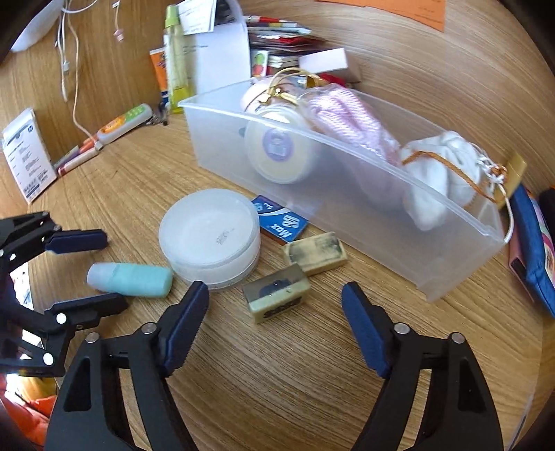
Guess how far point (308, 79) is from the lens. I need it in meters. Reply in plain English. Point (308, 79) sits about 0.144m away.
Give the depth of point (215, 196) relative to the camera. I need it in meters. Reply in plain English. Estimated at 0.138m.
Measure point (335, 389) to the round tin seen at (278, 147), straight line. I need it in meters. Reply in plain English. I get 0.148m.
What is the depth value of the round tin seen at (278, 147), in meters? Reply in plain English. Roughly 0.128m from the viewpoint.
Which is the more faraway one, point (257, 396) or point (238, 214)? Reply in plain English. Point (238, 214), it's more distant.
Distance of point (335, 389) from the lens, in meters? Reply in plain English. The depth is 0.092m.
